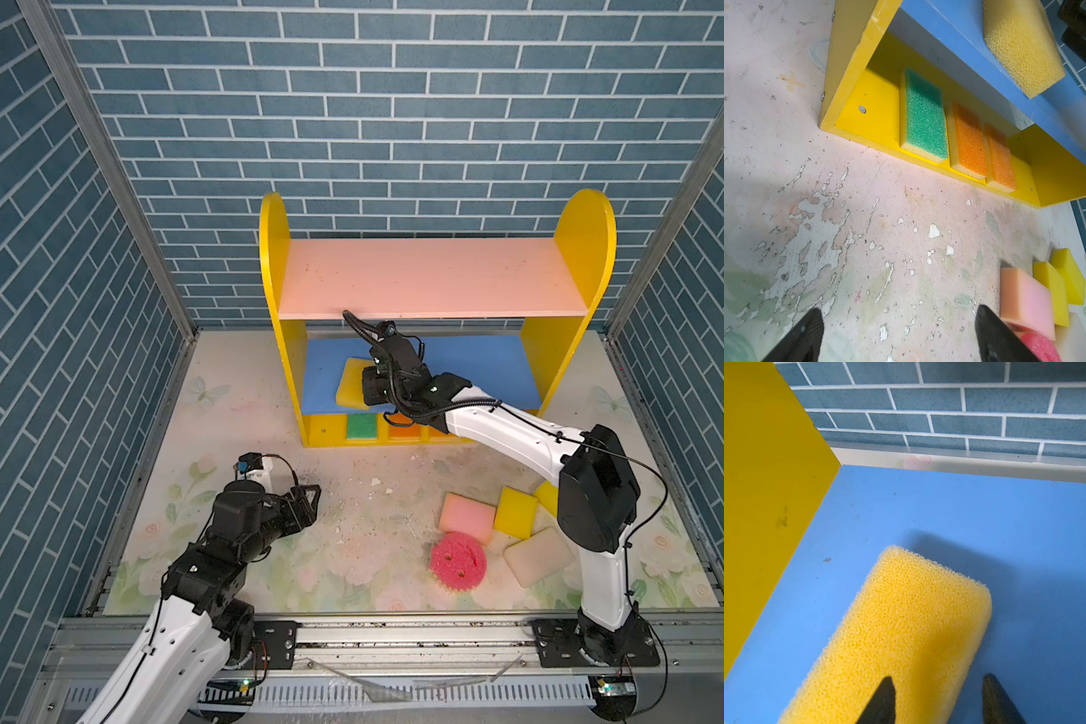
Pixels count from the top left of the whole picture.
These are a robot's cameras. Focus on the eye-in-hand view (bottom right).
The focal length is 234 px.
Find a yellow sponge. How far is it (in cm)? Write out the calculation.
Location: (902, 641)
Edges: (828, 645), (955, 703)
Size in the image = sqrt((955 - 828)^2 + (703 - 645)^2) = 140 px
Real size: about 7.0 cm
Distance from the camera = focal length * real size / size in the image = 234 * 7.0 / 140 = 11.7 cm
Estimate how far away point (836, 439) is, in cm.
52.0
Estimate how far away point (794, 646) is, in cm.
15.6
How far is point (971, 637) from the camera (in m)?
0.114
